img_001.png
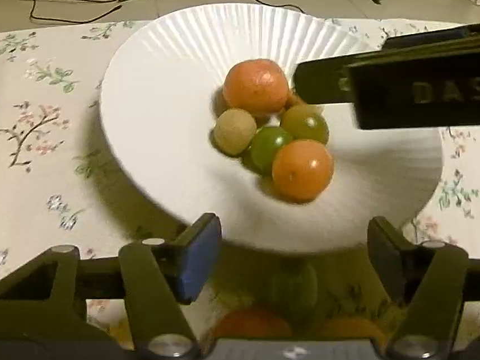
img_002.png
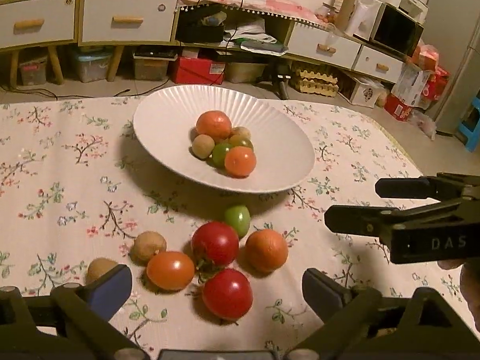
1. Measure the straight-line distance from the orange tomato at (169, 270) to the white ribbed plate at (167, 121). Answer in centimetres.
~19.4cm.
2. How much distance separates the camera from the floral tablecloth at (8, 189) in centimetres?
~24.3cm.
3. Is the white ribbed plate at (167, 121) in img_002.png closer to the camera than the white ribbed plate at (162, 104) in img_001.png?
No.
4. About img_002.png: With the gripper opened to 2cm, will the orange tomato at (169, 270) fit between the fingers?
No.
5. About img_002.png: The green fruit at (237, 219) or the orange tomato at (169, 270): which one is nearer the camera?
The orange tomato.
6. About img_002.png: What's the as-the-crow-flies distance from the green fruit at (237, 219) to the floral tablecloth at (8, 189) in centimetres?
~22.9cm.
